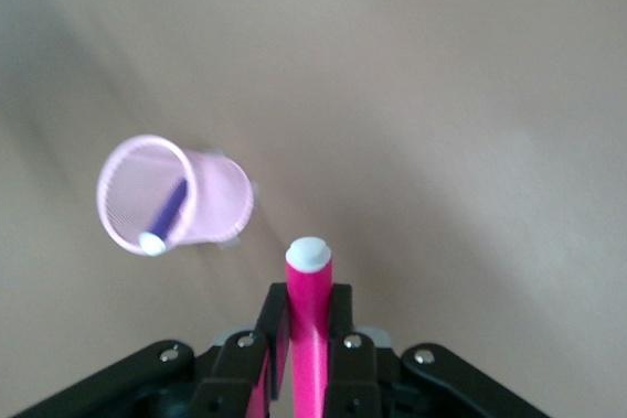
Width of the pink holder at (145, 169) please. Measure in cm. Around 8.1 centimeters
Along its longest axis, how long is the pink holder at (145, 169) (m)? Around 0.131 meters
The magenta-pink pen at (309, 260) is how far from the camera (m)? Around 0.137 meters
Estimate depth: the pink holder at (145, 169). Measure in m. Around 0.352 meters
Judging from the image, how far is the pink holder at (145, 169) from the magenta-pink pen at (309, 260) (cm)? Around 26.3 centimeters
